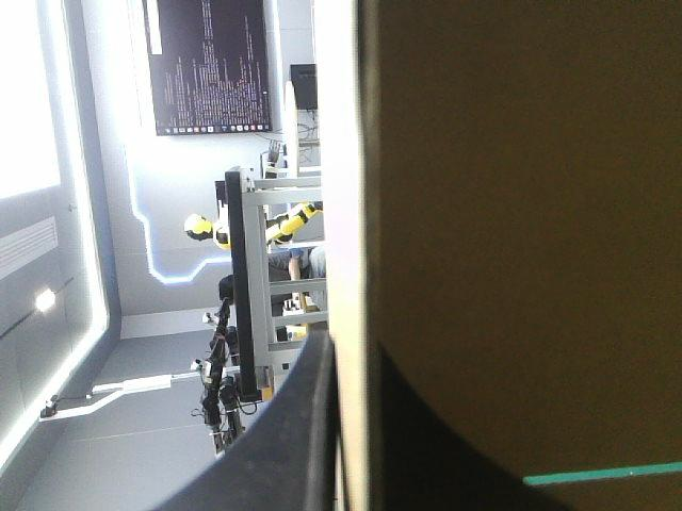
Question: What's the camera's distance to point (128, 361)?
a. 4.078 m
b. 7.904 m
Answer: a.

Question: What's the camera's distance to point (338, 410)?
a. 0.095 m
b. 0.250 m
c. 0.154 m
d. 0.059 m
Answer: a.

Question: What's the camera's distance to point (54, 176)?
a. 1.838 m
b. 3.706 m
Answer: b.

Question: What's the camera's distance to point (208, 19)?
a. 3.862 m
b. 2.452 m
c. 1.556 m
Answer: a.

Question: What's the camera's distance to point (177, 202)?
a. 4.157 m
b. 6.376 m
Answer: a.

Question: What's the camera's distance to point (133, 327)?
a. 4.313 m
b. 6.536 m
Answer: a.

